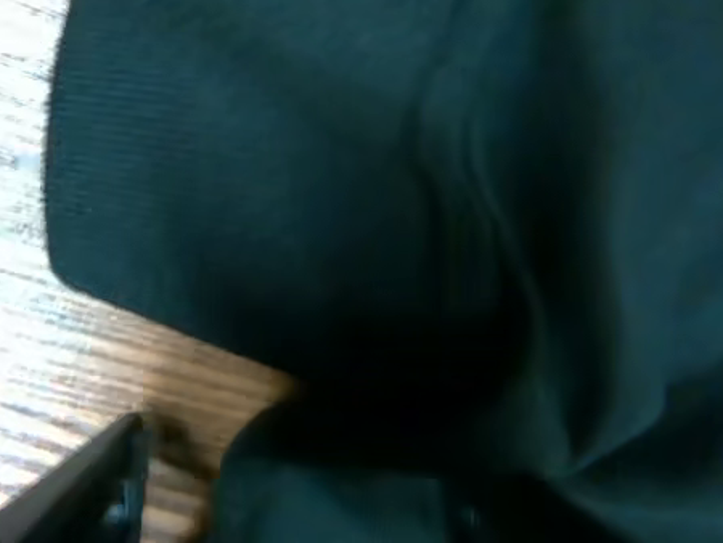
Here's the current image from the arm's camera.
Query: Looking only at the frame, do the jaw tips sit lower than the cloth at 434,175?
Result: yes
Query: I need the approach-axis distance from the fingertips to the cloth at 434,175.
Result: 2.0 cm
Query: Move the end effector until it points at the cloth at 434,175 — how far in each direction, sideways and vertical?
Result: 2.6 cm right, 4.4 cm up
